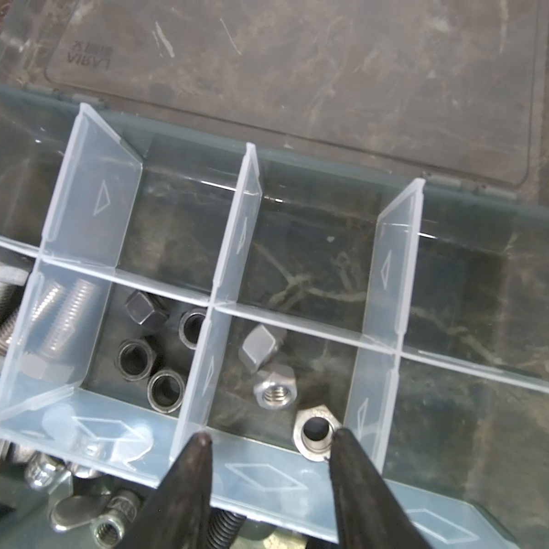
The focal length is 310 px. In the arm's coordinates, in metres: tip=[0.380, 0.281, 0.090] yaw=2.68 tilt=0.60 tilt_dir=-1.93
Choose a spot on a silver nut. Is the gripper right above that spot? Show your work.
Silver nut: pixel (277, 378)
Going straight down, the gripper lands at: (278, 394)
Offset right in the image: about 0.000 m
Offset up in the image: about 0.008 m
Image right, in the arm's axes = (cos(yaw), sin(yaw)) = (cos(2.68), sin(2.68)) = (-0.895, 0.445)
Image up, in the arm's axes = (-sin(yaw), cos(yaw)) = (-0.445, -0.895)
Move = offset right * image right + offset up * image up = 0.000 * (-0.895, 0.445) + 0.008 * (-0.445, -0.895) = (-0.004, -0.007) m
New position = tip + move = (0.380, 0.281) + (-0.004, -0.007) = (0.376, 0.274) m
Distance to move = sqrt((-0.004)^2 + (-0.007)^2) = 0.008 m
Lined up (within 0.02 m)? 0.008 < 0.02, so yes
